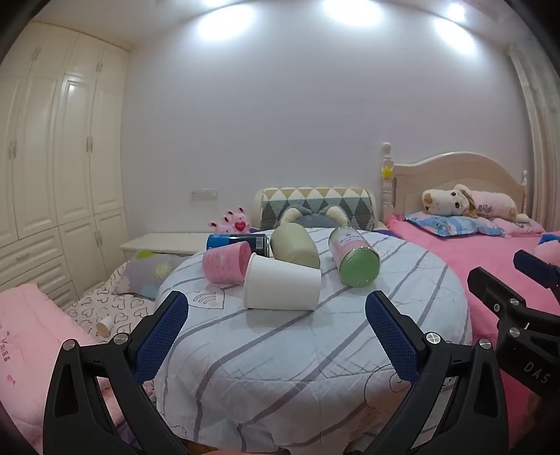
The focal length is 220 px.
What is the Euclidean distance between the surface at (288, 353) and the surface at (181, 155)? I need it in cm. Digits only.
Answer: 166.7
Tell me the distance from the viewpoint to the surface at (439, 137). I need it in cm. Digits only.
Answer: 112.0
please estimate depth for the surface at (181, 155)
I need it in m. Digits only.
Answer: 1.503
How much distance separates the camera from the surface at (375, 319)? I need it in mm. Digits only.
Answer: 96
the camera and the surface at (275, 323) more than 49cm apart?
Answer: nope
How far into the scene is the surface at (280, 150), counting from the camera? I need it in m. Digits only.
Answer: 1.372
